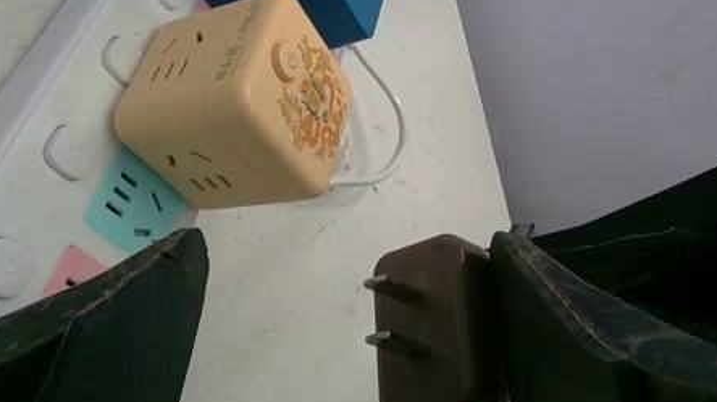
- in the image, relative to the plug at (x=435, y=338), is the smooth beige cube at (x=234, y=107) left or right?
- Left.
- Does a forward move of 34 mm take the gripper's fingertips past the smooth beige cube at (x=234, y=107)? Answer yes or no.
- No.
